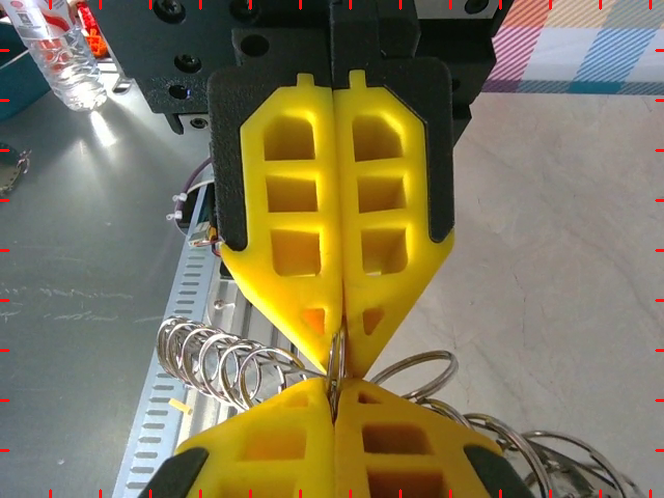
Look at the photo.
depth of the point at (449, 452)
6.2 centimeters.
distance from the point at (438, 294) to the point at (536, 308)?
10.0 centimeters.
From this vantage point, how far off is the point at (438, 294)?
42.4 centimeters.
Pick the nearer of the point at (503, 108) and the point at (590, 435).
The point at (590, 435).
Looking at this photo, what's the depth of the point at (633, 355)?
38.5 centimeters.
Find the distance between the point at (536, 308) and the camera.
41.4 centimeters.
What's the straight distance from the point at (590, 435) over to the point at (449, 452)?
37.1 centimeters.
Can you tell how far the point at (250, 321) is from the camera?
40.4 centimeters.
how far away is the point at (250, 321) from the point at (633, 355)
37.0 centimeters.
